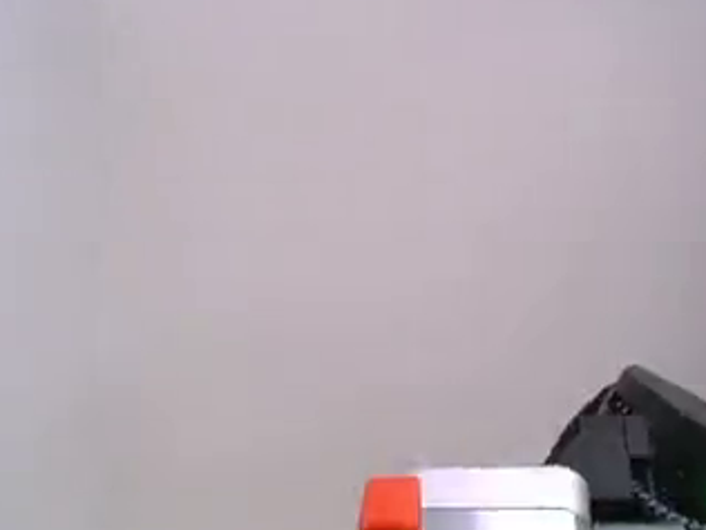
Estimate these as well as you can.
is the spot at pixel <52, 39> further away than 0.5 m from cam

Yes.

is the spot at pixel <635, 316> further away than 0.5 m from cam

Yes.

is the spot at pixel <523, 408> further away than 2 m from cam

No.

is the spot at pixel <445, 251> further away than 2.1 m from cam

No.

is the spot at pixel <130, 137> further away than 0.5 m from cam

Yes.

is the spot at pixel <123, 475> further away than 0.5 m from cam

Yes.

